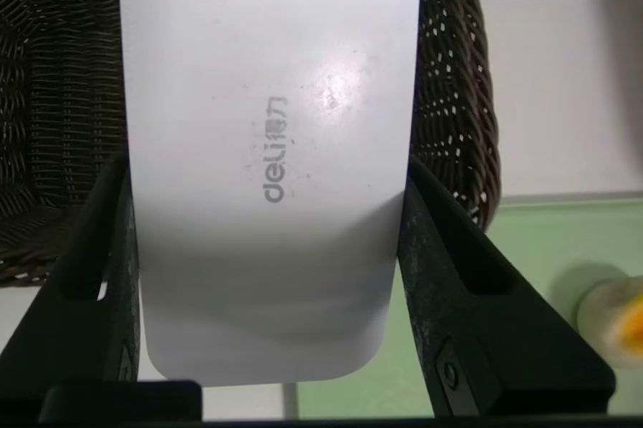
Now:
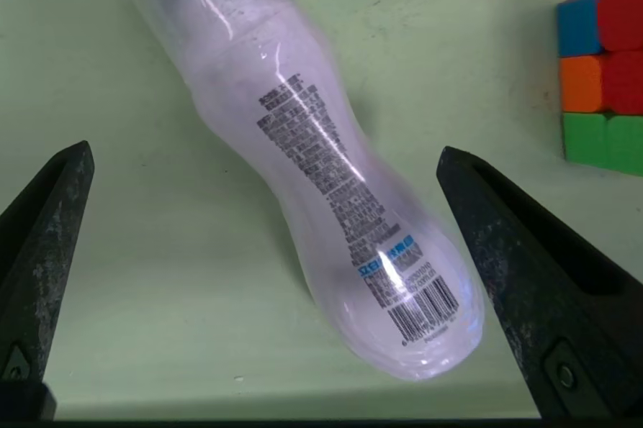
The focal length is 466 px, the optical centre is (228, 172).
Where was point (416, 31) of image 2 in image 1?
[625, 385]
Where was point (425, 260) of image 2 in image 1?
out of view
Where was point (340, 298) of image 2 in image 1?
out of view
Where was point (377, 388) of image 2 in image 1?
out of view
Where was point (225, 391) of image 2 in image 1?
out of view
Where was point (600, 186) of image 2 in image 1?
out of view
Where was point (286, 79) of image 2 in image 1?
out of view
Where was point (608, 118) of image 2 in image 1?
out of view
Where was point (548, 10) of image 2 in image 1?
out of view
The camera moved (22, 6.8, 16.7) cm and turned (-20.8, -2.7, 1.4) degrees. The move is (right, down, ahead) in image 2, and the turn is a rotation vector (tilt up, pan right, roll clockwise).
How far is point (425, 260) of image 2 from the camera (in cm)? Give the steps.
Same point in image 1: out of view, so can't triangulate
Estimated depth ~ 13.1 cm
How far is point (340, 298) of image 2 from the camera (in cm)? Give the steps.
Same point in image 1: out of view, so can't triangulate
Estimated depth ~ 13.7 cm
